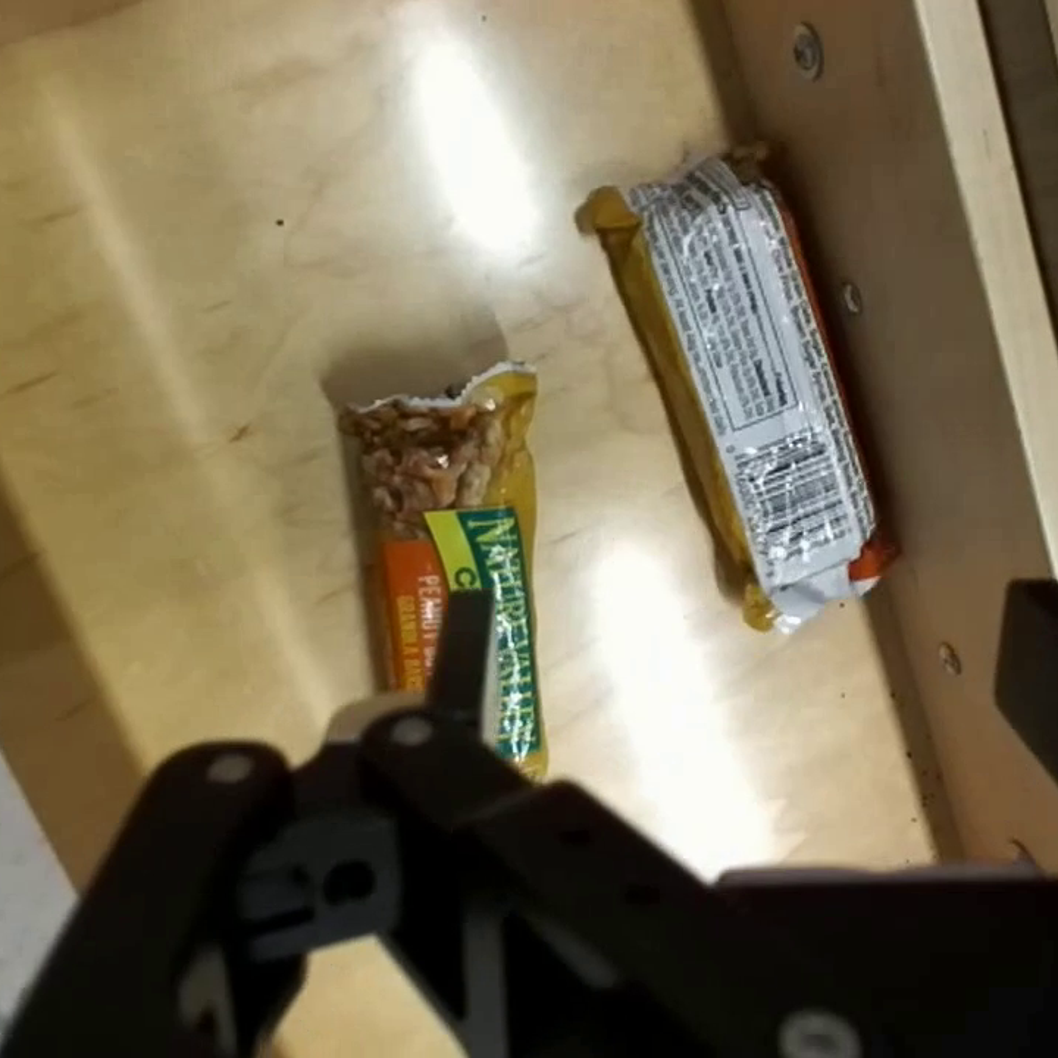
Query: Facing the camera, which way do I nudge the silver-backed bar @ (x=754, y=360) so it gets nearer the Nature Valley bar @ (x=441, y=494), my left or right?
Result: right
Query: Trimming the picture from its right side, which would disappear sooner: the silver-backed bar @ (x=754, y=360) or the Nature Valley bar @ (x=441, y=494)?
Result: the silver-backed bar
